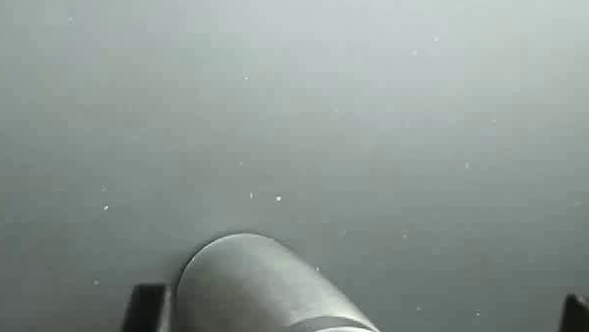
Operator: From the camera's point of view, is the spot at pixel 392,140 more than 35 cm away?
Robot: Yes
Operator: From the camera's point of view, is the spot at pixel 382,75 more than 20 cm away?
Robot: Yes
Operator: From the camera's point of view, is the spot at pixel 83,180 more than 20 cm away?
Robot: Yes
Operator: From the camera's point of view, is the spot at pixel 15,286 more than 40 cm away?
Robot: Yes
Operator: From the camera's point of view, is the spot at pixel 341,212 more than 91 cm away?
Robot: No
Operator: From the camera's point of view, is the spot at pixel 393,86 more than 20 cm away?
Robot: Yes
